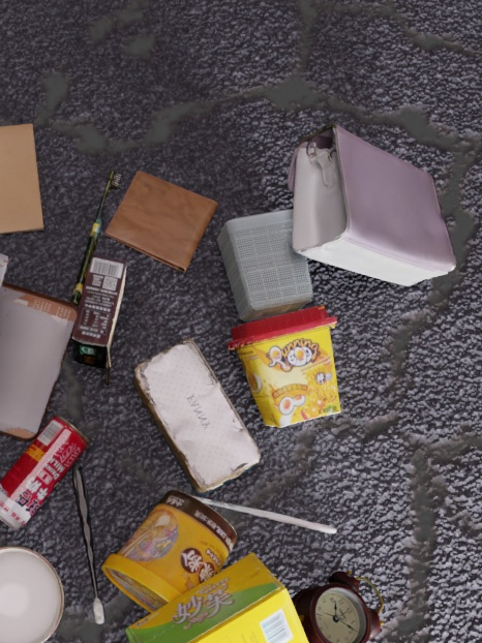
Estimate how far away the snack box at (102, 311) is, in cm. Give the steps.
Edges: (107, 258), (87, 365)
Physical size ≈ 12.7 cm
Apparent size = sqrt((107 - 87)^2 + (365 - 258)^2) = 109 px
Focal length ≈ 950 px
Depth = focal length * physical size / apparent size = 950 * 12.7 / 109 = 110.7 cm
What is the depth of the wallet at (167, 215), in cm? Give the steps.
Edges: (121, 200), (201, 239)
Physical size ≈ 11.2 cm
Apparent size = sqrt((201 - 121)^2 + (239 - 200)^2) = 89 px
Depth = focal length * physical size / apparent size = 950 * 11.2 / 89 = 119.6 cm
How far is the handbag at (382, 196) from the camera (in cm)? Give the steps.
Edges: (291, 245), (452, 245)
Physical size ≈ 19.0 cm
Apparent size = 452 - 291 = 161 px
Depth = focal length * physical size / apparent size = 950 * 19.0 / 161 = 112.1 cm
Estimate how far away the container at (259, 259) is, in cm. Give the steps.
Edges: (252, 215), (279, 314)
Physical size ≈ 12.4 cm
Apparent size = sqrt((279 - 252)^2 + (314 - 215)^2) = 103 px
Depth = focal length * physical size / apparent size = 950 * 12.4 / 103 = 114.4 cm
